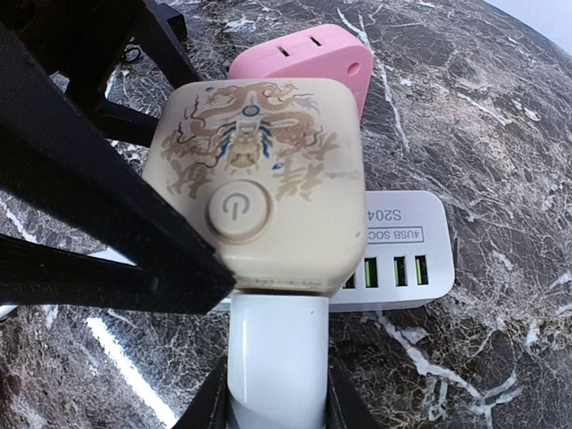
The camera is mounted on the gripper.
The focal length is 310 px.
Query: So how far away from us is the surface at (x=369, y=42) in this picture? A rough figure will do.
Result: roughly 214 millimeters
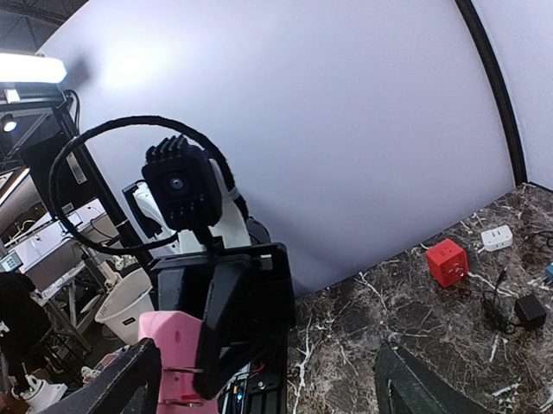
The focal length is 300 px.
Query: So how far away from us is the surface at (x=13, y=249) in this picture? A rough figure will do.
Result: roughly 2464 millimeters
